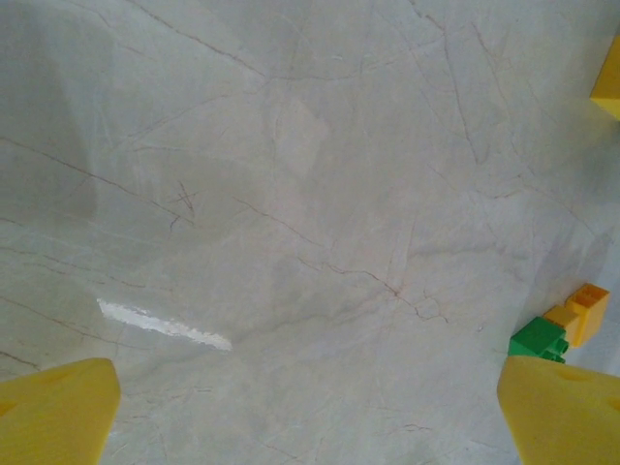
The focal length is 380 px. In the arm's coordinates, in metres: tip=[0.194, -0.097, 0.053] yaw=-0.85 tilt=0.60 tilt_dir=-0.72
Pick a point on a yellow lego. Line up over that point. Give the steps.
Yellow lego: pixel (604, 92)
Where the gripper would land: (238, 305)
Gap right in the picture ~ 0.204 m
Gap up in the picture ~ 0.061 m
Picture right, in the arm's axes = (cos(yaw), sin(yaw)) = (cos(-0.85), sin(-0.85)) = (0.660, -0.751)
Picture up, in the arm's axes = (-sin(yaw), cos(yaw)) = (0.751, 0.660)
Move = gap right * picture right + gap up * picture up = 0.204 * (0.660, -0.751) + 0.061 * (0.751, 0.660) = (0.180, -0.113) m
Target = tip + move = (0.194, -0.097) + (0.180, -0.113) = (0.374, -0.210) m
Length of the move = sqrt(0.180**2 + (-0.113)**2) = 0.213 m
Lined up before the move (within 0.02 m)? 0.213 >= 0.02, so no
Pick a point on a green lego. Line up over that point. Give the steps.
Green lego: pixel (539, 339)
Where the gripper would land: (238, 305)
Gap right in the picture ~ 0.196 m
Gap up in the picture ~ -0.090 m
Picture right, in the arm's axes = (cos(yaw), sin(yaw)) = (cos(-0.85), sin(-0.85)) = (0.660, -0.751)
Picture up, in the arm's axes = (-sin(yaw), cos(yaw)) = (0.751, 0.660)
Move = gap right * picture right + gap up * picture up = 0.196 * (0.660, -0.751) + (-0.090) * (0.751, 0.660) = (0.062, -0.207) m
Target = tip + move = (0.194, -0.097) + (0.062, -0.207) = (0.256, -0.304) m
Length of the move = sqrt(0.062**2 + (-0.207)**2) = 0.216 m
Lined up before the move (within 0.02 m)? 0.216 >= 0.02, so no
